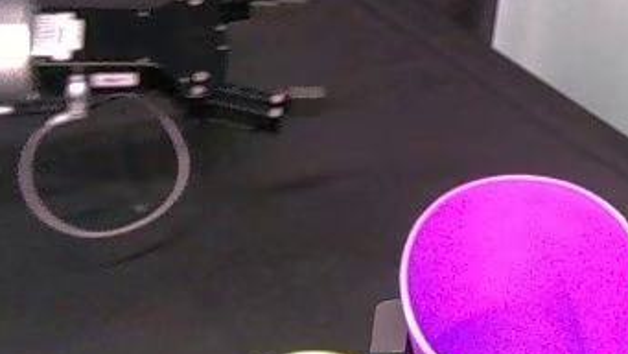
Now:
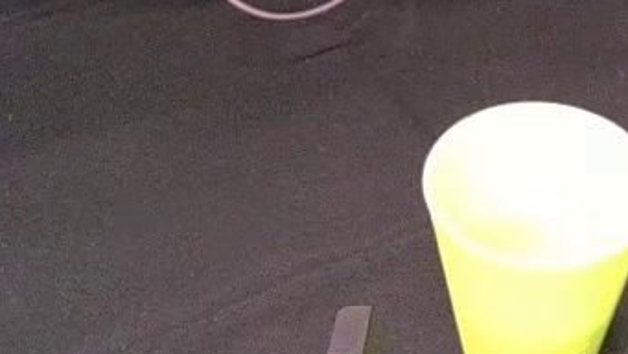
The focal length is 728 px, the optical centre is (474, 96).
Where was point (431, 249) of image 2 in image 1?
out of view
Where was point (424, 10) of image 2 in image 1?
[237, 204]
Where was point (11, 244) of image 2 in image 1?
out of view
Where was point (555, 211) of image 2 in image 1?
out of view
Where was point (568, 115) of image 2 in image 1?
out of view
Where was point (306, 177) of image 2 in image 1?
out of view
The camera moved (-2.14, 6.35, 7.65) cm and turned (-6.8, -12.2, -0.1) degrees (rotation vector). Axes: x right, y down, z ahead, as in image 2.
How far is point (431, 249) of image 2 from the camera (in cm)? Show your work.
Same point in image 1: out of view, so can't triangulate
Estimated depth: about 28.4 cm
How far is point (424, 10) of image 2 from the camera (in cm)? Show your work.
Same point in image 1: (237, 204)
Lens distortion: small
With the camera's turn undone = (237, 204) rotated by (6.8, 12.2, 0.1) degrees = (401, 113)
Shift in y = 113 - 10 = 103 px
Pixels from centre = 113 - 96 = 17 px
Depth = (focal length * move down - pixels from centre * move ahead) / shift = (728 * 6.35 - 17 * 7.65) / 103 = (4622.8 - 130.05) / 103 = 4492.75 / 103 = 43.6 cm
